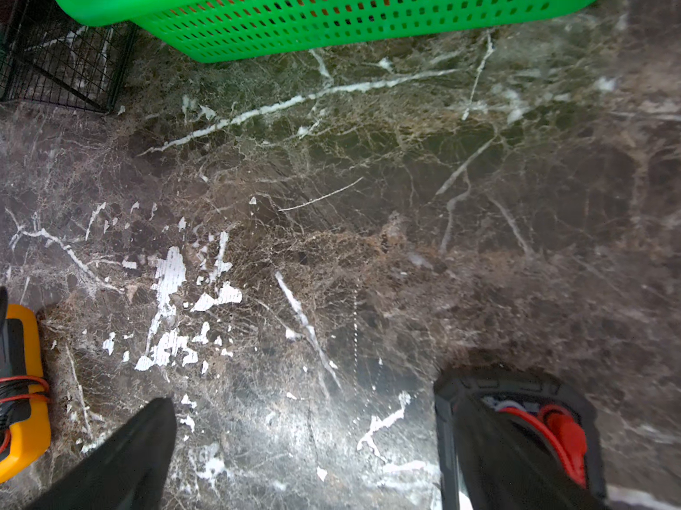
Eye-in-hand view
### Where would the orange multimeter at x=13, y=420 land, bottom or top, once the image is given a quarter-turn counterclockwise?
bottom

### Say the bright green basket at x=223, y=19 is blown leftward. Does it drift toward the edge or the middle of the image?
the edge

